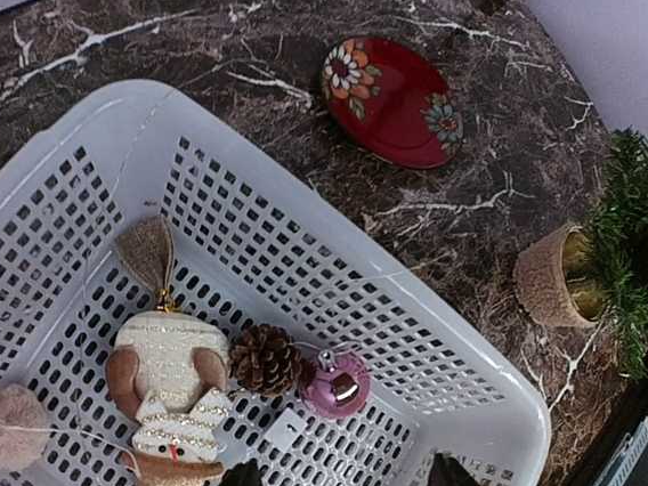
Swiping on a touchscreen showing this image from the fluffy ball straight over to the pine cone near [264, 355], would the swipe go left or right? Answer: Right
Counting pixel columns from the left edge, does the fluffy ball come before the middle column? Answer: Yes
